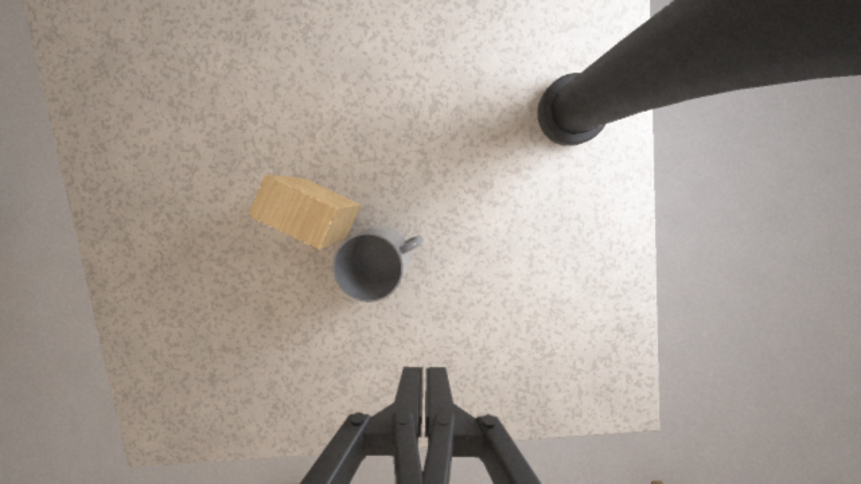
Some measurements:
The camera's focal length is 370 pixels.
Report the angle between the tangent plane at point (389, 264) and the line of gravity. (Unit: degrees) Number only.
90
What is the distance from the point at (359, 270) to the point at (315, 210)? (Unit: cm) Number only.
14.6
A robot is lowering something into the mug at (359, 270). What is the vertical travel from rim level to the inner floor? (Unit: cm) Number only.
8.6
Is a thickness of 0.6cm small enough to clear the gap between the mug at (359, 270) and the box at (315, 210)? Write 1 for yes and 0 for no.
1
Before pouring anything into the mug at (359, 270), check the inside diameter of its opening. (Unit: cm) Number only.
7.9
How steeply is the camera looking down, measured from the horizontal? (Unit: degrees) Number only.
82
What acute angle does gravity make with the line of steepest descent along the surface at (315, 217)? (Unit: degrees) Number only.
90
